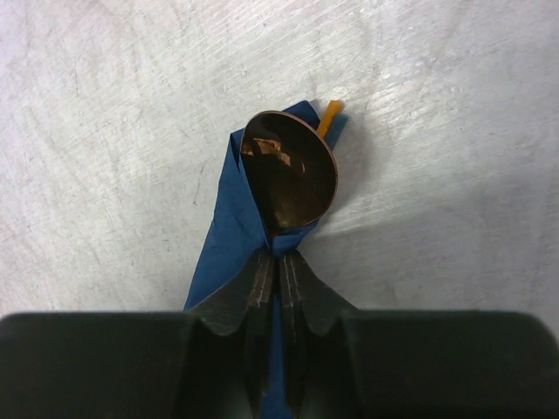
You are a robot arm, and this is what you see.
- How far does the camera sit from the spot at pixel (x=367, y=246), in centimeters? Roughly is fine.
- Approximately 14 cm
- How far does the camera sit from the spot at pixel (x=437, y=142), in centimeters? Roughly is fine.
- Approximately 11 cm
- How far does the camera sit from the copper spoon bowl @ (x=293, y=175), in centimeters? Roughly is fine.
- Approximately 13 cm
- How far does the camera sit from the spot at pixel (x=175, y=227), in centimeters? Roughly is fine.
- Approximately 18 cm
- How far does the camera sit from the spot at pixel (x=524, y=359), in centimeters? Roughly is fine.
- Approximately 3 cm
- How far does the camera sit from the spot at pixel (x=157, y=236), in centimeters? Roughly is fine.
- Approximately 19 cm
